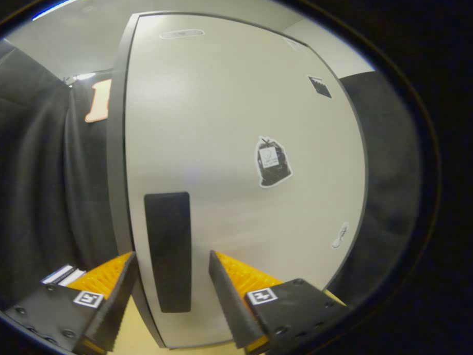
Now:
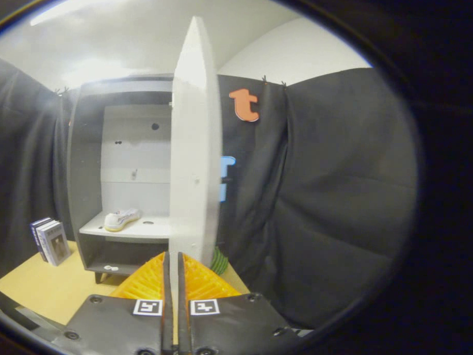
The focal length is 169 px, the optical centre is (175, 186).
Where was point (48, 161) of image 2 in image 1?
[58, 170]
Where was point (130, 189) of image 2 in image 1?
hidden
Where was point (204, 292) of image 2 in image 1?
on the gripper
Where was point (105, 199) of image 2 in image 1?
hidden
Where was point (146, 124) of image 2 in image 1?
hidden
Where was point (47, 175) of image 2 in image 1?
[58, 187]
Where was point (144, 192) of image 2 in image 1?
hidden
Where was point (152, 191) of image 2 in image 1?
hidden
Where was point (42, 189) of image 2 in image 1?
[53, 205]
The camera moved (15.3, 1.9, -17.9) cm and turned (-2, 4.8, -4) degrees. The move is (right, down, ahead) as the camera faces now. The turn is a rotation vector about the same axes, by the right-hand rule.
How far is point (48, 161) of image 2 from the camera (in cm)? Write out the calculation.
Match in image 1: (58, 170)
Lens distortion: too large to triangulate
Depth by eye ~ 84.5 cm
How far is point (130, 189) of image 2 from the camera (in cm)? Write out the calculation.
Match in image 1: hidden, so can't triangulate
Depth by eye ~ 76.5 cm
